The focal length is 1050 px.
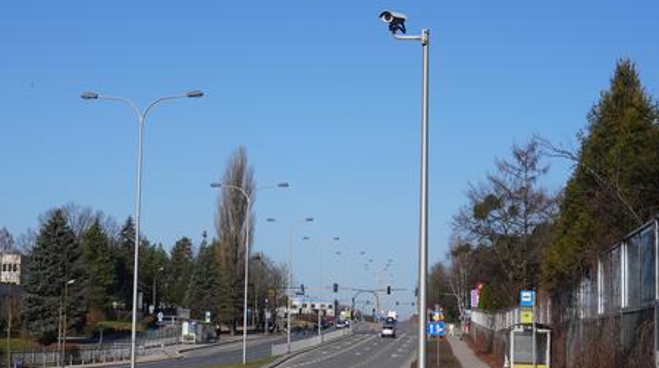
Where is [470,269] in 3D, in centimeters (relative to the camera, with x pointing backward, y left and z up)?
(-7799, -1038, -628)

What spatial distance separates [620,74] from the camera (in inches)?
1465

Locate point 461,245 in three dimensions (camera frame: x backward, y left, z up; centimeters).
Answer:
(-7194, -898, -420)

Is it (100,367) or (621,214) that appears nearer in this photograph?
(621,214)

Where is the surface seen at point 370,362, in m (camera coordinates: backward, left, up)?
(-75.77, -2.95, -12.87)

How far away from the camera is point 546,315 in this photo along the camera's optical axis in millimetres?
45185

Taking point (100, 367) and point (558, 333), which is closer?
point (558, 333)

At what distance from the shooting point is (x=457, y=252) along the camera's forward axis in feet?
243

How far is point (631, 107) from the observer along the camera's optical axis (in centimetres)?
3446

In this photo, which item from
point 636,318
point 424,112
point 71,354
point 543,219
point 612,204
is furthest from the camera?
point 71,354

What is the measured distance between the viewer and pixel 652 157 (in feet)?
108

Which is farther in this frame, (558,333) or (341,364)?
(341,364)

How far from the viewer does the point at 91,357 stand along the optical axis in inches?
3006

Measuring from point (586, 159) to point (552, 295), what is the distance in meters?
8.47

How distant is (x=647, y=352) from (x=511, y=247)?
42904 mm

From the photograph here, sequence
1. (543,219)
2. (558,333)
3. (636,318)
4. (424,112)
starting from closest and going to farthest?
(424,112) → (636,318) → (558,333) → (543,219)

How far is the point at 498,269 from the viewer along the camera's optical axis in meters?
67.2

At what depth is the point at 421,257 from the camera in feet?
55.6

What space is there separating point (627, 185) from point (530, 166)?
29786mm

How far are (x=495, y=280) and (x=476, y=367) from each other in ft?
27.4

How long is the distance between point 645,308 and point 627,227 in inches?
484

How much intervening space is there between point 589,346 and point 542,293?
15950 millimetres

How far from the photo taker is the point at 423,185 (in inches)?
673
